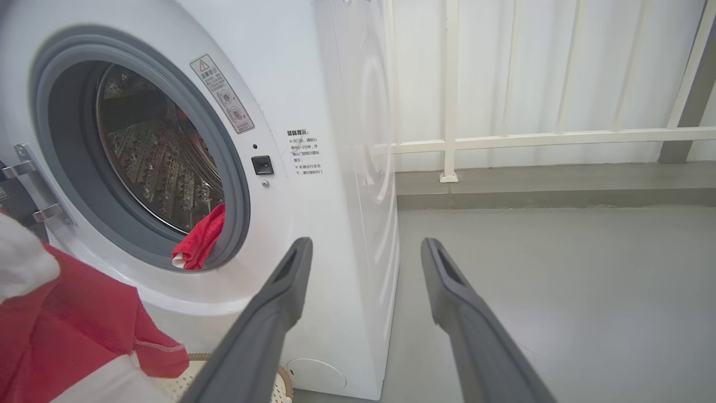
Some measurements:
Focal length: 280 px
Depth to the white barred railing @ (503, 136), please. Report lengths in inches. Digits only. 43.7
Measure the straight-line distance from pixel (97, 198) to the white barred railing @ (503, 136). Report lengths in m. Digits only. 1.268
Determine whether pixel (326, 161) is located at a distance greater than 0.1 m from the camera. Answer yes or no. yes
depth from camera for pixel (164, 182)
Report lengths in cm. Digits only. 65.9
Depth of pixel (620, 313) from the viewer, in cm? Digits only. 60.3
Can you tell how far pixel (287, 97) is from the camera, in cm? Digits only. 25.4
